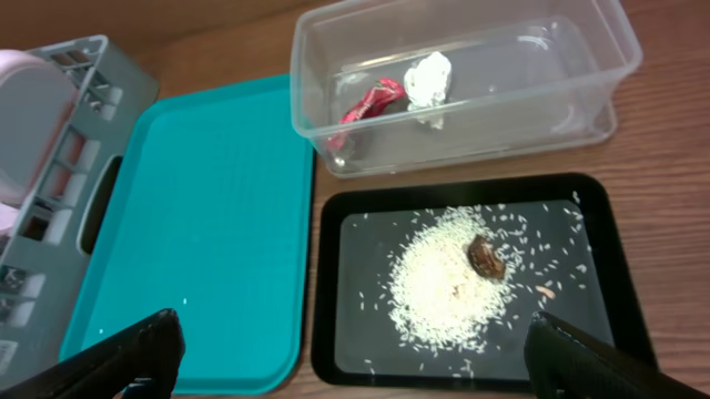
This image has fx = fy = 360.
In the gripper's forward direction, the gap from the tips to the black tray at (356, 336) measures 197 millimeters.
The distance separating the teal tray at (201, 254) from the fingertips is 400 millimeters.
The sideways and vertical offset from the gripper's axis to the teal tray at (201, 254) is 189 millimeters left and 178 millimeters down.
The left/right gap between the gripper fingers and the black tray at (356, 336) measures 4 millimeters right.
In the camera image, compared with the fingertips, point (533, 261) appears higher.
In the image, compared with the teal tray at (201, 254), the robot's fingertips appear lower.
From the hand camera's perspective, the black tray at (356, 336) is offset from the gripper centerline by 204 millimeters down.
